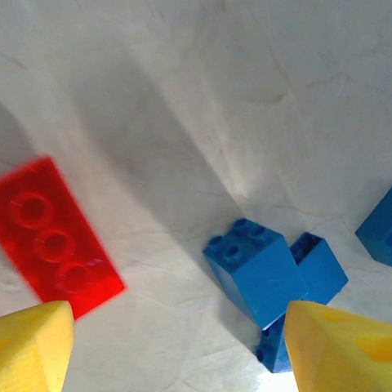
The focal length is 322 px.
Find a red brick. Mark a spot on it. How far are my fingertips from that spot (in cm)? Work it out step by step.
Where the fingertips would meet: pixel (179, 318), depth ≈ 9.3 cm
Red brick: pixel (42, 237), depth ≈ 12.2 cm
Forward = object depth - fingertip depth = 12.2 - 9.3 = 2.9 cm
Right of the fingertips ≈ -5.2 cm
Down from the fingertips ≈ -2.0 cm
Total distance = sqrt(forward^2 + right^2 + down^2) = sqrt(2.9^2 + (-5.2)^2 + (-2.0)^2) = 6.3 cm
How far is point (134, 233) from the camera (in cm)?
15.7
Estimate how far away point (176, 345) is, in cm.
17.8
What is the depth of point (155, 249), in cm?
16.3
